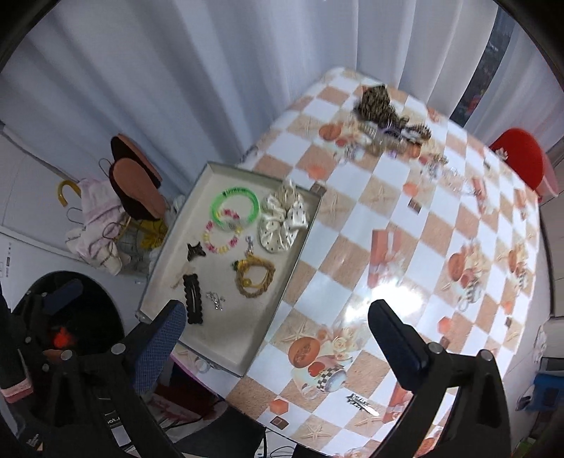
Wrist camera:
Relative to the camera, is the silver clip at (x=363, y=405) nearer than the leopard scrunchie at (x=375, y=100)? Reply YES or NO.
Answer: YES
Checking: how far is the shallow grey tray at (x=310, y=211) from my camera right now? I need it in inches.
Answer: 12.7 in
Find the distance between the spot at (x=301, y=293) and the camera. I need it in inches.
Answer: 12.4 in
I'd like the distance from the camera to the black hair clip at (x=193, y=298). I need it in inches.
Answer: 12.6 in
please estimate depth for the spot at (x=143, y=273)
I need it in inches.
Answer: 35.7 in
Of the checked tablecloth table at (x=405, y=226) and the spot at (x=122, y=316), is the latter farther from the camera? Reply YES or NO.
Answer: YES
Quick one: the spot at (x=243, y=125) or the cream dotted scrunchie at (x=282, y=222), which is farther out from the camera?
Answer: the spot at (x=243, y=125)
